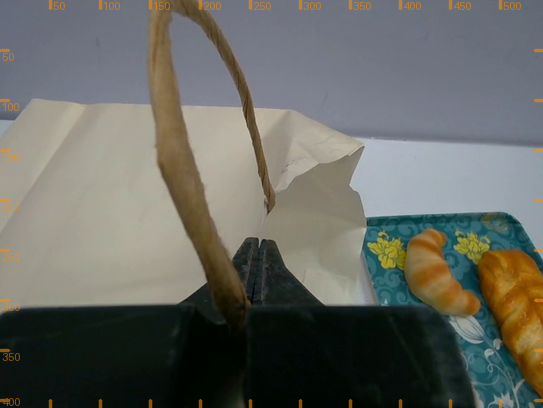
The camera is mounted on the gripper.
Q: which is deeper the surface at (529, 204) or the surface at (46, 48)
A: The surface at (529, 204).
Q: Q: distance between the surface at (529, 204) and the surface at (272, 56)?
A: 47.5 centimeters.
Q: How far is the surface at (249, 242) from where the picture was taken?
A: 13.6 centimeters.
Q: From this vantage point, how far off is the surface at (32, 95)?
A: 45.9 centimeters.
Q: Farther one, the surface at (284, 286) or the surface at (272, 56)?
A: The surface at (272, 56).
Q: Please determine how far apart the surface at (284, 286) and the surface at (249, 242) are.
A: 4.7 centimeters.
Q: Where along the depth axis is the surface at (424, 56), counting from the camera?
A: 45.3 centimeters.
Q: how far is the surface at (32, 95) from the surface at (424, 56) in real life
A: 54.6 centimeters.
